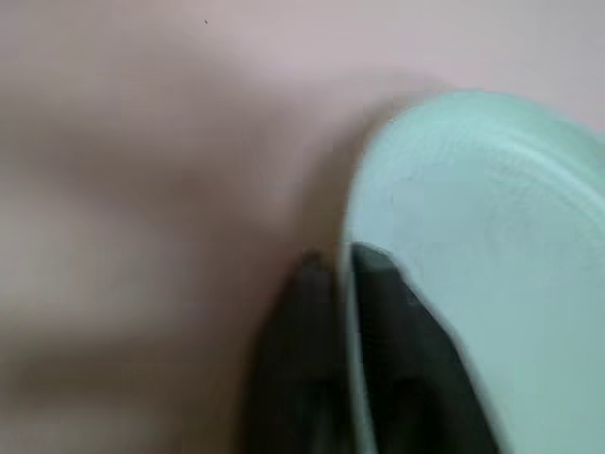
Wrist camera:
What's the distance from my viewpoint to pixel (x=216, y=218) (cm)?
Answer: 10 cm or so.
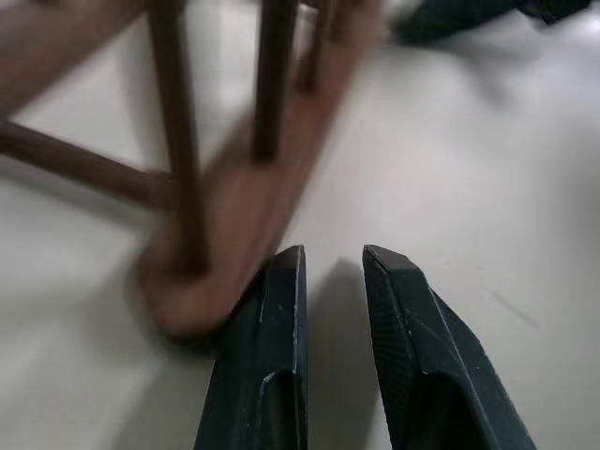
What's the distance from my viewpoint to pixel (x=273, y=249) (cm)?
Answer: 9 cm or so.
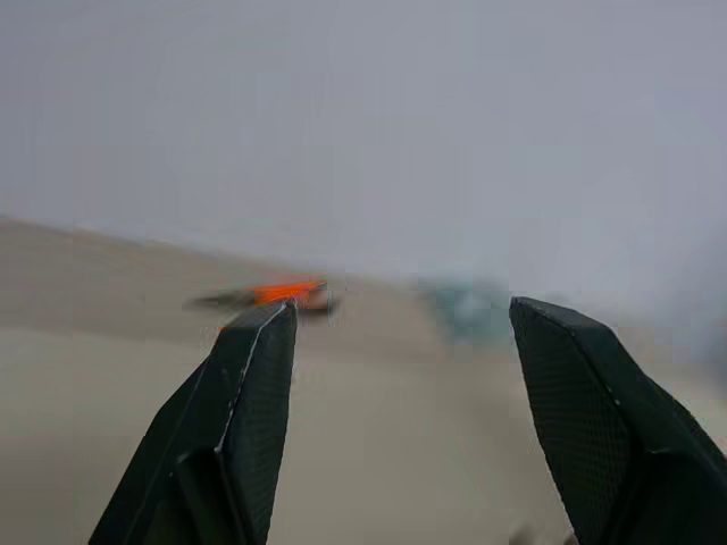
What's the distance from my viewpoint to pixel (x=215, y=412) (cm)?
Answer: 6 cm or so.
